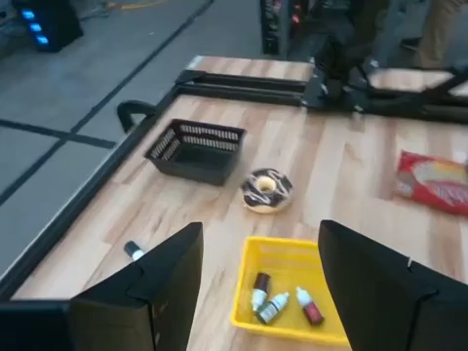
Prompt: Swiping the small bottle seen at (315, 317) toward the gripper: right or left, from the camera's view?
Response: Left.

Prompt: From the camera's perspective, should a hand pushing the small bottle seen at (315, 317) sideways toward the gripper start on its left or right side?
Response: Right.

